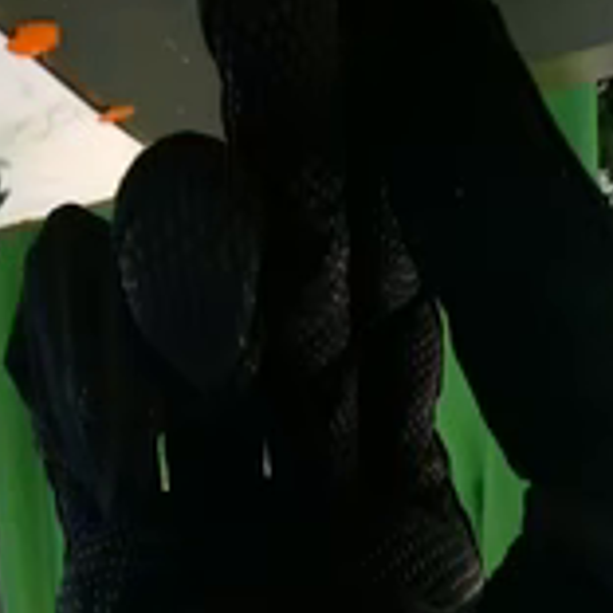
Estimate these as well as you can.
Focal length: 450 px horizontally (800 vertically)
Prompt: Depth reading at point <111, 17>?
[A] 0.160 metres
[B] 0.082 metres
[C] 0.314 metres
[D] 0.616 metres
Response: A

Prompt: From this vantage point, how far off is point <123, 21>?
[A] 0.164 metres
[B] 0.315 metres
Response: A

Prompt: Say which is nearer to the lens: point <178, 53> or point <108, 17>.
[A] point <108, 17>
[B] point <178, 53>
Response: A

Prompt: Point <33, 49> — depth?
[A] 0.077 metres
[B] 0.354 metres
[C] 0.165 metres
[D] 0.757 metres
Response: C

Prompt: How far off is point <5, 178> from whoever took this picture?
[A] 0.530 metres
[B] 0.297 metres
Response: B

Prompt: How far is point <163, 96> from me, looking through this camera?
[A] 0.235 metres
[B] 0.053 metres
[C] 0.111 metres
[D] 0.495 metres
Response: A

Prompt: distance from point <5, 178> to point <163, 96>?
[A] 0.704 metres
[B] 0.421 metres
[C] 0.252 metres
[D] 0.150 metres
Response: D

